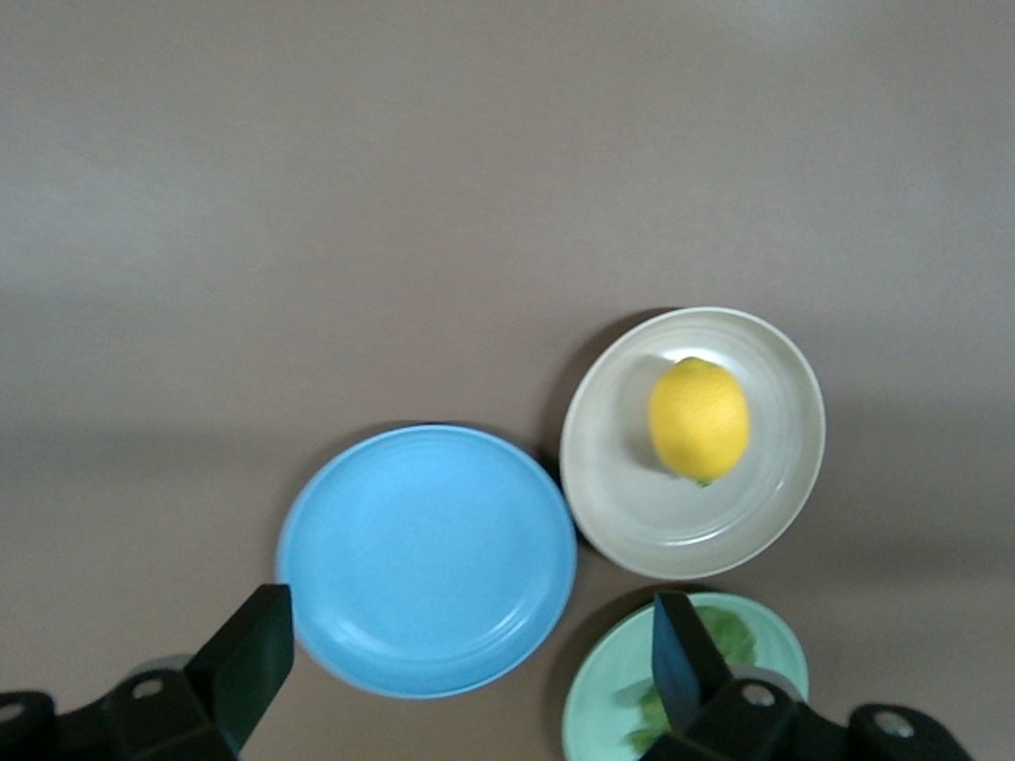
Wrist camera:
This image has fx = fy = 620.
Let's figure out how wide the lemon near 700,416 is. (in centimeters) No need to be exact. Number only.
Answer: 7
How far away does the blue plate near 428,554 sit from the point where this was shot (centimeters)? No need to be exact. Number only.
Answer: 42
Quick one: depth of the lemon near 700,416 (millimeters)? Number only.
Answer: 392
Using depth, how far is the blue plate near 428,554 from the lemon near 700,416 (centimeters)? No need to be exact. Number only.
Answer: 20
